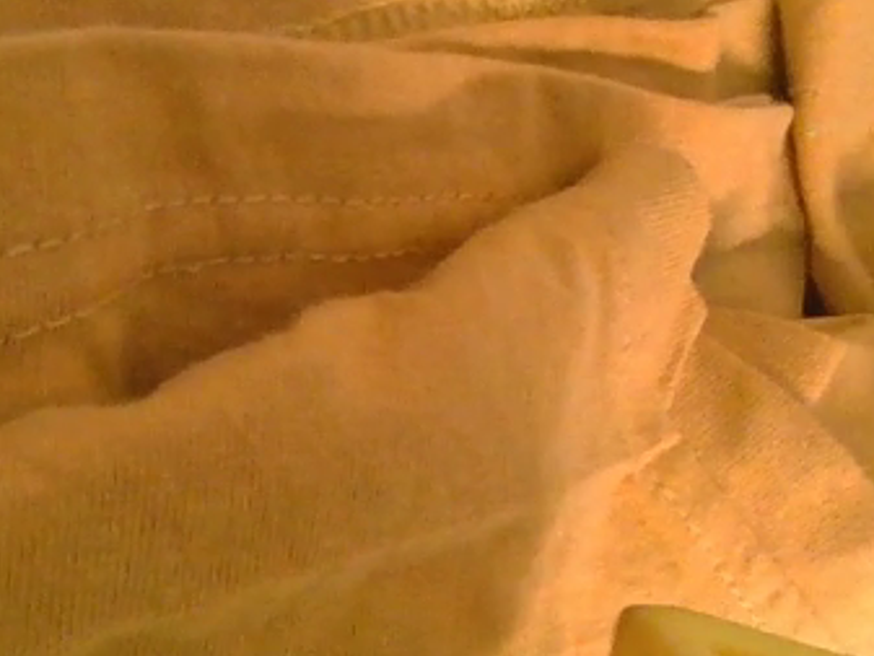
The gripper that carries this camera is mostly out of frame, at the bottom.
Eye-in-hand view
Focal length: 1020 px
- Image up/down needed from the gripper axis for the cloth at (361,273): up
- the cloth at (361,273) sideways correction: 0.6 cm right
